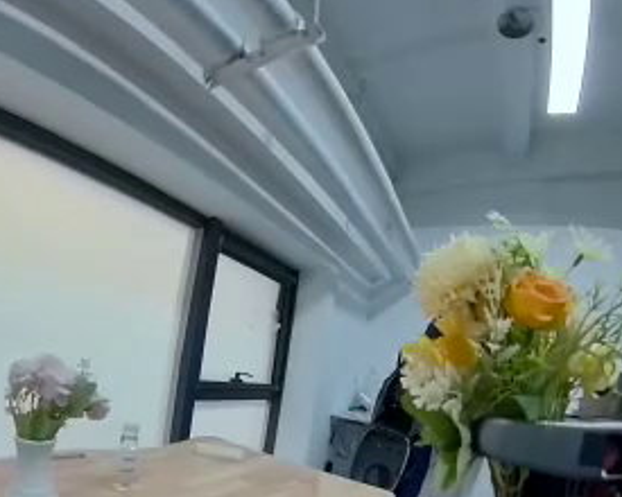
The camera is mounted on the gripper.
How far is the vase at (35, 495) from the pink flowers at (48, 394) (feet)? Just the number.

0.4

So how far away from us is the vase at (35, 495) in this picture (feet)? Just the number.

0.8

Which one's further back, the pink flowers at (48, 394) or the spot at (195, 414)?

spot at (195, 414)

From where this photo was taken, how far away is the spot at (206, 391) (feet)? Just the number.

5.1

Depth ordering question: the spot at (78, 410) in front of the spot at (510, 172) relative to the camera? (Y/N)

Y.

